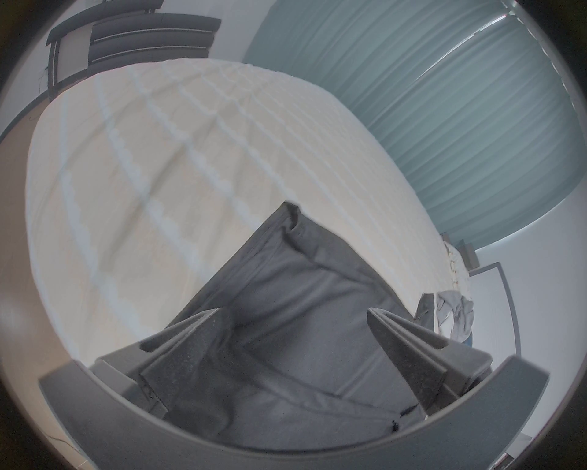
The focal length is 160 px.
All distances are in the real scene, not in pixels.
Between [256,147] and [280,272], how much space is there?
0.196 metres

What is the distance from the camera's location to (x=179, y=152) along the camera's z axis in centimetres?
15.5

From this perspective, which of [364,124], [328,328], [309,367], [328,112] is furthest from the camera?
[364,124]

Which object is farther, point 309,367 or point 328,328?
point 328,328

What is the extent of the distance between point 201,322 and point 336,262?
177mm

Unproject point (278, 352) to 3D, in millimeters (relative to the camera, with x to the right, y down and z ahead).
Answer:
(-14, 115, 133)

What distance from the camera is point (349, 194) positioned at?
12.88 inches

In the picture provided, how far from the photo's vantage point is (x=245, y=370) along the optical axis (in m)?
0.111

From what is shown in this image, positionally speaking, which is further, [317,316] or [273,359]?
[317,316]

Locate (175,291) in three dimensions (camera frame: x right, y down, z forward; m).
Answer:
(-0.101, 0.048, 0.113)

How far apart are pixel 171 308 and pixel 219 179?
0.484ft

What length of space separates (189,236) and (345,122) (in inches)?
30.83

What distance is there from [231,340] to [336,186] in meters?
0.307

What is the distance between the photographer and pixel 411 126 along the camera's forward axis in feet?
3.081

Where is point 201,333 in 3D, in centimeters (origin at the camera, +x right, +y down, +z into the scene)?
(-4.8, 5.1, 6.8)

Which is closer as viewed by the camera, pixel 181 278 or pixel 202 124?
pixel 181 278

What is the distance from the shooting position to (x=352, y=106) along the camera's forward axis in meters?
1.104

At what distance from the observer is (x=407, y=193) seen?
70.8 cm

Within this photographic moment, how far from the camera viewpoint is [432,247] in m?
0.647

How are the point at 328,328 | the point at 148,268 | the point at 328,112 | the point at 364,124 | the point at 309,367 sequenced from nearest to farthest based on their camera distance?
the point at 148,268 → the point at 309,367 → the point at 328,328 → the point at 328,112 → the point at 364,124

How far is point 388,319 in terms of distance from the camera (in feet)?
0.238

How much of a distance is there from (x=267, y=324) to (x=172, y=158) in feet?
0.691

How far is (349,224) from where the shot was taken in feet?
0.936
